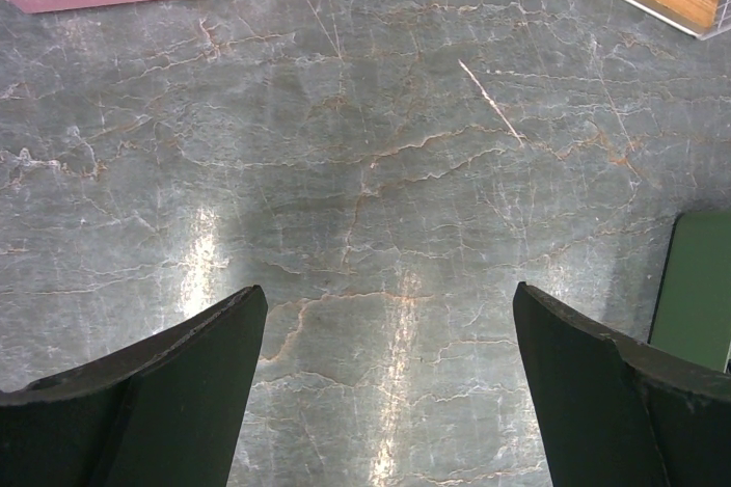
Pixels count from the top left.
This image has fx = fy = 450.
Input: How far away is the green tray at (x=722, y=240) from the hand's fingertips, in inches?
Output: About 10.3 inches straight-line.
